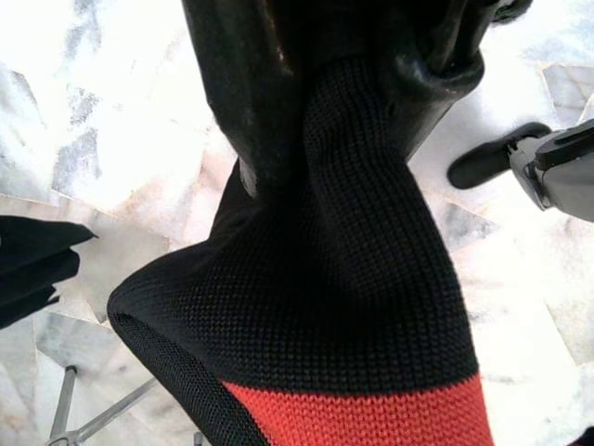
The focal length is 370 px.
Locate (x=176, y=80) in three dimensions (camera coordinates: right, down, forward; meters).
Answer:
(-0.254, -0.308, 0.774)

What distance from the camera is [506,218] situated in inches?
28.02

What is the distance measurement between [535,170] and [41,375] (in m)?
1.26

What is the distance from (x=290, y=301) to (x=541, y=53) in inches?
30.17

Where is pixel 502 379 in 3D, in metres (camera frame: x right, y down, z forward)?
(0.452, 0.335, 0.818)

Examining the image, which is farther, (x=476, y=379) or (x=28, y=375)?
(x=28, y=375)

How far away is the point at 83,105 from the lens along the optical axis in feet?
2.69

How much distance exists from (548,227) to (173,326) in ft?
2.65

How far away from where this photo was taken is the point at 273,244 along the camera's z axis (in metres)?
0.06

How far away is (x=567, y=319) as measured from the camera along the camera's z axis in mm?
755

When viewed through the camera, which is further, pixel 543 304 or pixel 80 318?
pixel 80 318

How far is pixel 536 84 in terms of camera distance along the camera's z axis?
0.64 meters

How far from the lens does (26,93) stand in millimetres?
838

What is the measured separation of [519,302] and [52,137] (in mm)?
1088

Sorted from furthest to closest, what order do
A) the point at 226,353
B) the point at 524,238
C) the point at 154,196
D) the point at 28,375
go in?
1. the point at 28,375
2. the point at 154,196
3. the point at 524,238
4. the point at 226,353

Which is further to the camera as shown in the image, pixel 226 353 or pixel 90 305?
pixel 90 305

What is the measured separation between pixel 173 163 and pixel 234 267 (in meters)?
0.81

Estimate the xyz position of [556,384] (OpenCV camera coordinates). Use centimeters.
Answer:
(55.9, 33.9, 80.2)

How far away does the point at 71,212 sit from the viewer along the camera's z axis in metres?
0.89

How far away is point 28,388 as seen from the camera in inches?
41.44

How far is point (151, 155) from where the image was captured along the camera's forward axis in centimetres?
82.1

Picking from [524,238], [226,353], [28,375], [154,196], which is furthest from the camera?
[28,375]

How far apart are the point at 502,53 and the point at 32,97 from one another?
0.97 metres
